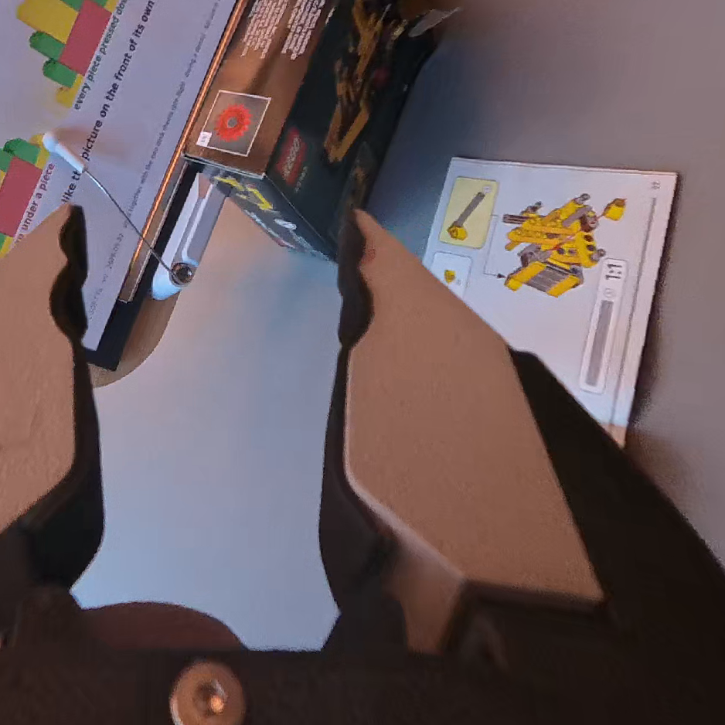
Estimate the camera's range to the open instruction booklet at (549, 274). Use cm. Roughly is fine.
32
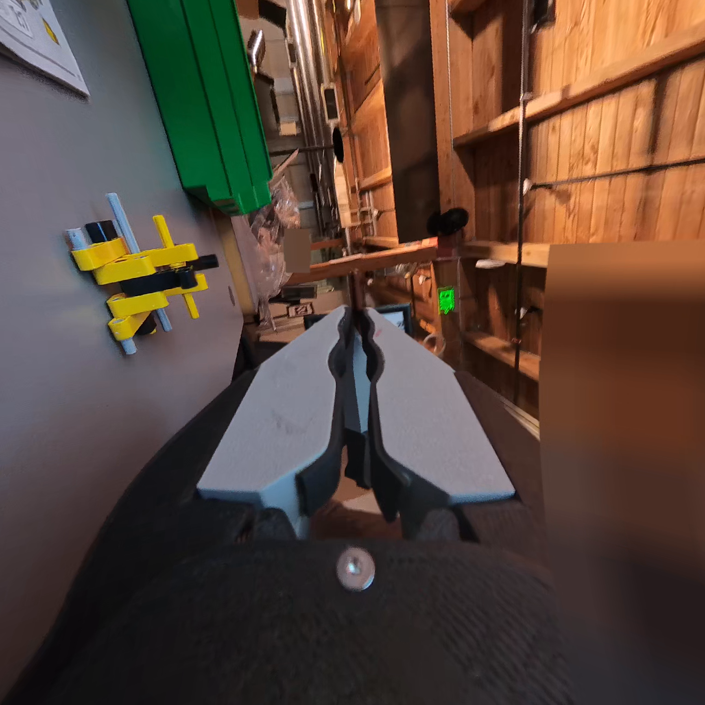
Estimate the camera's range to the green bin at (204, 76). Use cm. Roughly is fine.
34
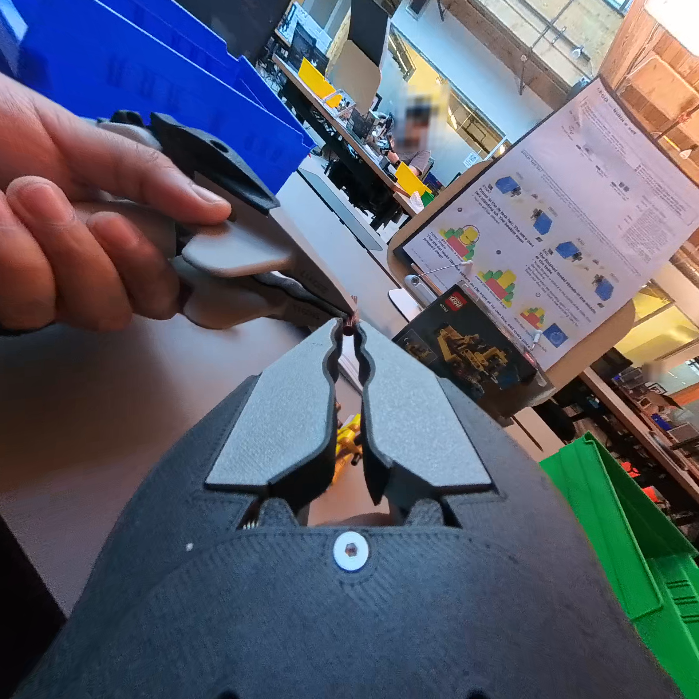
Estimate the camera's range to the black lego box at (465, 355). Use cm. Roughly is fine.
38
